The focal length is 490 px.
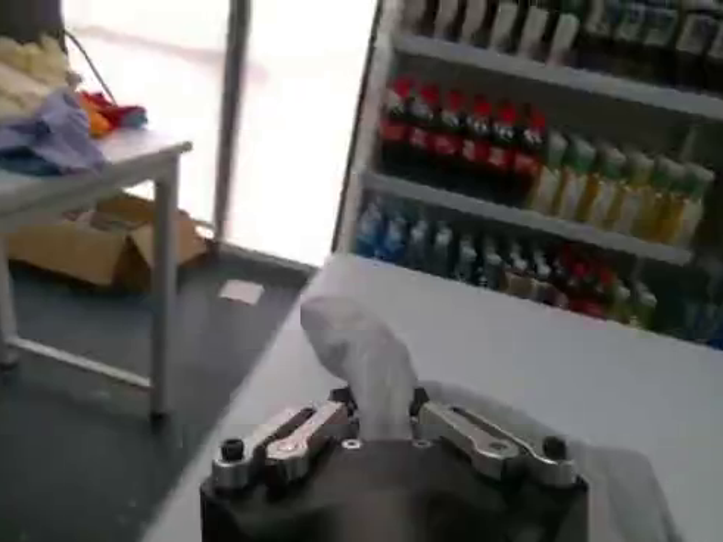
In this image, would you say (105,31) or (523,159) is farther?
(105,31)

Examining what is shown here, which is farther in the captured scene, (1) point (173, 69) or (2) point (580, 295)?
(1) point (173, 69)

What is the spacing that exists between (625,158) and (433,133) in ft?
1.619

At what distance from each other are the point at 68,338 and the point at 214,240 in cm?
79.2

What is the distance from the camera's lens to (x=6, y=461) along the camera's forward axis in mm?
1095

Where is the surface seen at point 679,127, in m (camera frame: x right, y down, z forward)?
(0.965, -0.435, 1.495)

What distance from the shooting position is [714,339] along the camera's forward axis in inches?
52.95

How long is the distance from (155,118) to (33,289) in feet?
2.795

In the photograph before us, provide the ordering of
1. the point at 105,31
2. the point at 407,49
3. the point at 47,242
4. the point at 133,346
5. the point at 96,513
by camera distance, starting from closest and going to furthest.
the point at 96,513 → the point at 407,49 → the point at 133,346 → the point at 47,242 → the point at 105,31

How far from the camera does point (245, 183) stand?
208.6cm

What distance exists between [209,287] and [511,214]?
1228mm

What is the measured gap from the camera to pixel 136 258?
1791 mm

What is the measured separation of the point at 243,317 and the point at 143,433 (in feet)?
2.071

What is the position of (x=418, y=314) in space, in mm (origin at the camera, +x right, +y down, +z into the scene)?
(61, 47, 523)

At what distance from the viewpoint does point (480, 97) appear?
1407mm

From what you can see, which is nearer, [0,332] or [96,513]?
[96,513]

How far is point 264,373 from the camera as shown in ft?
1.250

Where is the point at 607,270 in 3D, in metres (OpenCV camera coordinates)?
(0.695, -0.001, 1.387)

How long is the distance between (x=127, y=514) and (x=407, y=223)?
1047 millimetres

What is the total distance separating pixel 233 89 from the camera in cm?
191.7

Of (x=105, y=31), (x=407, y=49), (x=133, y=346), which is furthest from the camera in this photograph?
(x=105, y=31)

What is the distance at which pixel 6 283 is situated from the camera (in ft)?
4.297

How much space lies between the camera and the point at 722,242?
119.1 cm
